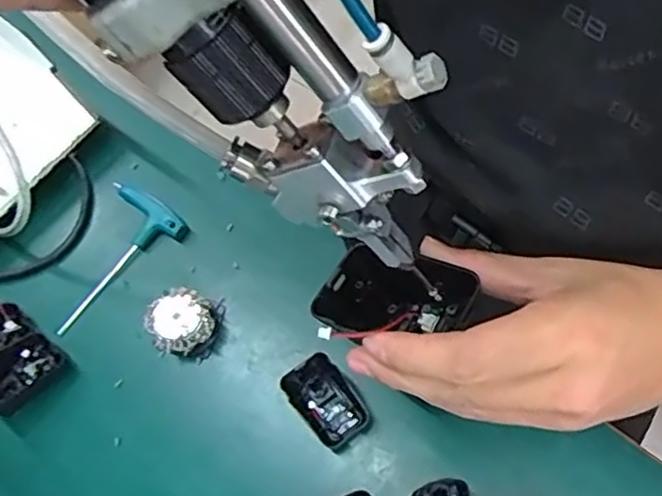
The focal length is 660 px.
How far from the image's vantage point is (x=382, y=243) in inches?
9.42

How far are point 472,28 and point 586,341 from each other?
0.149 metres

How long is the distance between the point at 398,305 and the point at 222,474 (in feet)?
1.038

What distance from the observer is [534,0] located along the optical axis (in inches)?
10.19

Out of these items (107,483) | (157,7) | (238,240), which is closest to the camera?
(157,7)

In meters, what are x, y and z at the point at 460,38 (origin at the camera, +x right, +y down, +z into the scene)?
(0.059, -0.093, 0.298)

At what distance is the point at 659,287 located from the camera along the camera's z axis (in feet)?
0.828

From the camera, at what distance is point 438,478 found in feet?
1.715

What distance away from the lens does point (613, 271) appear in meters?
0.253

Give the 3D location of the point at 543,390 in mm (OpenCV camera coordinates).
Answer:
(77, 52, 229)

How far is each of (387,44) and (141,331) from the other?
1.601ft

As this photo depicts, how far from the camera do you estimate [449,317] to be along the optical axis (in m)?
0.276

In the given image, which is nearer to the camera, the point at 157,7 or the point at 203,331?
the point at 157,7

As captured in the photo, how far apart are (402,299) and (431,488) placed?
0.850 ft

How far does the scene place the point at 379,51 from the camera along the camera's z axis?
17.1 cm

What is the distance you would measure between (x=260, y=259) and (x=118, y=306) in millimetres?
128

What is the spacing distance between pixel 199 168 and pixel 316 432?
0.280 meters

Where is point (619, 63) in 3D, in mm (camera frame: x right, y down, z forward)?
(112, -72, 246)

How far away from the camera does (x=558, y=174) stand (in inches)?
11.63

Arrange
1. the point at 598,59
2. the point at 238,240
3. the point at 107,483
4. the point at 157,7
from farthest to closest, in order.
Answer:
the point at 238,240, the point at 107,483, the point at 598,59, the point at 157,7

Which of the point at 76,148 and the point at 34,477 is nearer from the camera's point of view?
the point at 34,477

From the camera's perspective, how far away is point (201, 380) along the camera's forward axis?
588 mm
